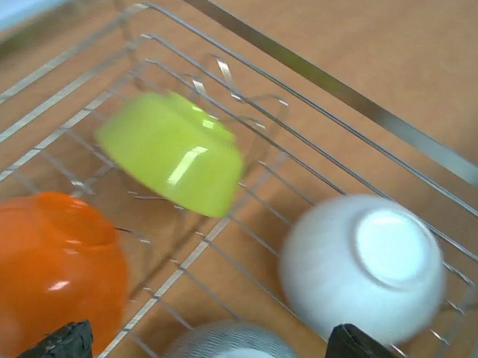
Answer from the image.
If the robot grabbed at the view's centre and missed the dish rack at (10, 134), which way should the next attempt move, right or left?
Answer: Left.
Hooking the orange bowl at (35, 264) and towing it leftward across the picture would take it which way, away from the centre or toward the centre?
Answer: Away from the centre.
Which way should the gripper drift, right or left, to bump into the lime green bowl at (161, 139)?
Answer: Left.
